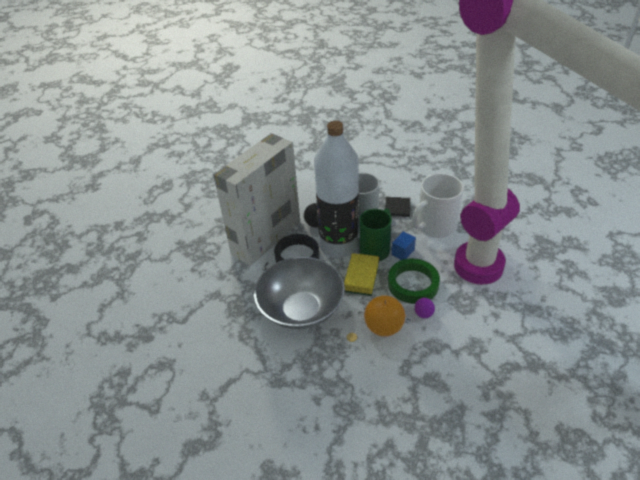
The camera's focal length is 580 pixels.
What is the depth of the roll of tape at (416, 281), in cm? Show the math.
Physical size ≈ 10.3 cm
Opposite edges: (388, 281), (439, 281)
Size in the image = 439 - 388 = 51 px
Depth = focal length * physical size / size in the image = 580 * 10.3 / 51 = 117.1 cm
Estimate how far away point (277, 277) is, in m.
1.186
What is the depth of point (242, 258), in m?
1.256
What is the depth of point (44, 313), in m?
1.185
